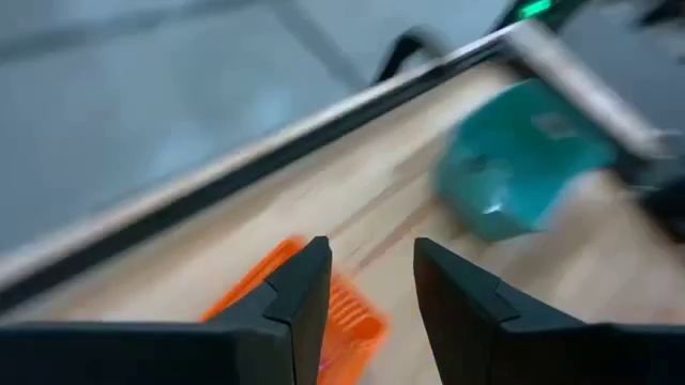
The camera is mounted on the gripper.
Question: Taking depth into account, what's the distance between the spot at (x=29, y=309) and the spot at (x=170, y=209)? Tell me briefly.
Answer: Estimated: 123 millimetres.

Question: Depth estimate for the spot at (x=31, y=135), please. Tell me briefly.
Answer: Approximately 1166 millimetres.

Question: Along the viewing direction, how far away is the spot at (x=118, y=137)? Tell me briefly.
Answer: The depth is 1243 millimetres.

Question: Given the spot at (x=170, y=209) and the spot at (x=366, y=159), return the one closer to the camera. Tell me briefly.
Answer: The nearer one is the spot at (x=170, y=209).

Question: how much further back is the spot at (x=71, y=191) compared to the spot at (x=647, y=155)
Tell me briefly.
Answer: 548 millimetres more distance.

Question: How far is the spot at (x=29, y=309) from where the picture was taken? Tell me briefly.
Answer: The camera is 262 millimetres from the spot at (x=29, y=309).

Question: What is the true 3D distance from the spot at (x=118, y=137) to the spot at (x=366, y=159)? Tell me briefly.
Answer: The distance is about 1191 millimetres.

